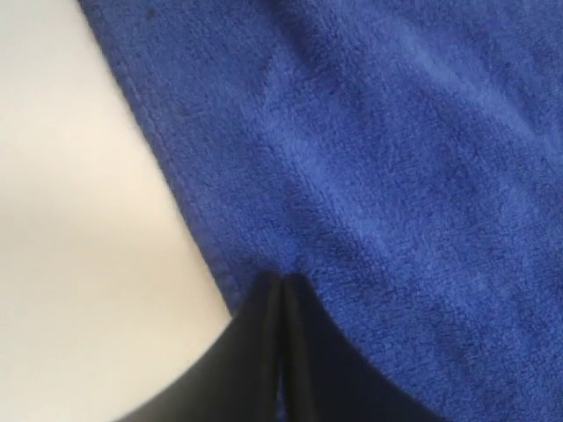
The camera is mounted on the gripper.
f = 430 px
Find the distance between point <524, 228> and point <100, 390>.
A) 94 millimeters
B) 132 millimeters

B) 132 millimeters

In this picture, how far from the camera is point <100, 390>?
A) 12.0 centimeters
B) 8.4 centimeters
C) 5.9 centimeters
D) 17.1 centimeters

A) 12.0 centimeters

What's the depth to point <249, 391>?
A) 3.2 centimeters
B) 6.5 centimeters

B) 6.5 centimeters

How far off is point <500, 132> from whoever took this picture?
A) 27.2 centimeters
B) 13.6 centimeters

B) 13.6 centimeters

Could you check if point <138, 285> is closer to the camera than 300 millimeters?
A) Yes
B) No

A) Yes

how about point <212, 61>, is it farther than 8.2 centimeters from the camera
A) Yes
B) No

A) Yes

